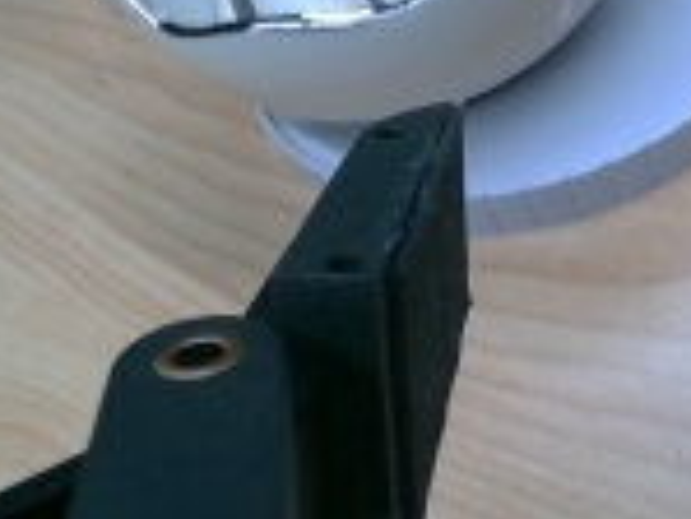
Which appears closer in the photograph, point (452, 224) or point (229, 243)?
point (452, 224)

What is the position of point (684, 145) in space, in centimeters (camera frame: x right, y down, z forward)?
(8.0, -2.6, 22.9)

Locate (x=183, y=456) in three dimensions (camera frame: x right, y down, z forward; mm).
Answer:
(-9, 12, 66)

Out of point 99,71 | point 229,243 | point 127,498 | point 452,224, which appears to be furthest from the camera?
point 99,71

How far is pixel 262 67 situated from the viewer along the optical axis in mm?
222

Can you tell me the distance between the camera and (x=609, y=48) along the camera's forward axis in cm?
24.9

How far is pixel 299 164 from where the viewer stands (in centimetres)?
29.0

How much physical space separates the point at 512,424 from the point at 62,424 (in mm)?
116

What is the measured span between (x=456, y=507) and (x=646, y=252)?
7.0 centimetres

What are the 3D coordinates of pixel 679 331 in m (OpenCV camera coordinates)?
(0.072, 0.016, 0.212)

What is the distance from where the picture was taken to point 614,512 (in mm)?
198

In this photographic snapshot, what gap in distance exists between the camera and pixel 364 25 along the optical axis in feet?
0.68

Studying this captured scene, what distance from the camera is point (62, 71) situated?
1.195 feet

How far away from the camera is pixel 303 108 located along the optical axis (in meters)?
0.24

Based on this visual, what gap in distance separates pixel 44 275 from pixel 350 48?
13.5cm

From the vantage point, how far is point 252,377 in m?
0.07

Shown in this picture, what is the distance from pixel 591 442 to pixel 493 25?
90mm

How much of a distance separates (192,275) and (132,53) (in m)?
0.11

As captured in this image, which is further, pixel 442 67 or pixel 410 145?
pixel 442 67

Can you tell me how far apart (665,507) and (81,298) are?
0.559ft

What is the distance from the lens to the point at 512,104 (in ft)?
0.83

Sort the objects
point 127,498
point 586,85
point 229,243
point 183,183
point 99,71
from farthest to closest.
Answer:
point 99,71
point 183,183
point 229,243
point 586,85
point 127,498
